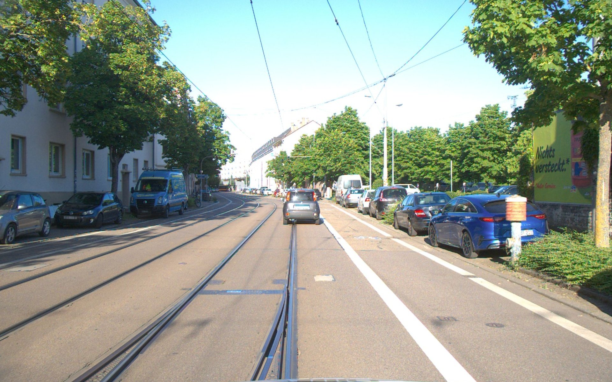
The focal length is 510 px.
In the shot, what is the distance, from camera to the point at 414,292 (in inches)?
317

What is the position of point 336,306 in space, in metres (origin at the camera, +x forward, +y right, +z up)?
(7.01, 0.35, -1.54)

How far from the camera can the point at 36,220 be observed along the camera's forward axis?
16647 millimetres

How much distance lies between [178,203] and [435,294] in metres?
25.3

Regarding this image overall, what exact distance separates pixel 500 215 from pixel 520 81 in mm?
3358

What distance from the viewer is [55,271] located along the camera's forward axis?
32.7 feet

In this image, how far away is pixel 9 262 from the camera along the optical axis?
1145 cm

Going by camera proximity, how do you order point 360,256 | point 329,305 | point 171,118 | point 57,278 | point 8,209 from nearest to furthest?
1. point 329,305
2. point 57,278
3. point 360,256
4. point 8,209
5. point 171,118

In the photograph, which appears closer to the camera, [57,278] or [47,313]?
[47,313]

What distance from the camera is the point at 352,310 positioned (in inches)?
267

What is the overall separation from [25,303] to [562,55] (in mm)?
9303

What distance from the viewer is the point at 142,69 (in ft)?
78.9

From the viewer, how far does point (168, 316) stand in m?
6.45

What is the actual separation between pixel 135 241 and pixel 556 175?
42.4 feet

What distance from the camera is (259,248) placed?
13807mm

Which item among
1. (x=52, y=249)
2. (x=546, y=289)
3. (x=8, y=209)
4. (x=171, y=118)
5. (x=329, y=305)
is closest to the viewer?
(x=329, y=305)

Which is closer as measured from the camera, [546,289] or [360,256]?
[546,289]

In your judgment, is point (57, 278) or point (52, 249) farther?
point (52, 249)

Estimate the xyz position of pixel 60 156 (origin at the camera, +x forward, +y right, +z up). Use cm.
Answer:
(2689, -1307, 158)

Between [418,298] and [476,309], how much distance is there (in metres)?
0.89

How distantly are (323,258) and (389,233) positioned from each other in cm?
755

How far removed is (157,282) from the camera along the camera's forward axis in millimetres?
8569

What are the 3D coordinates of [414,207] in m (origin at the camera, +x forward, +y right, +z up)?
(18.15, 3.64, -0.64)
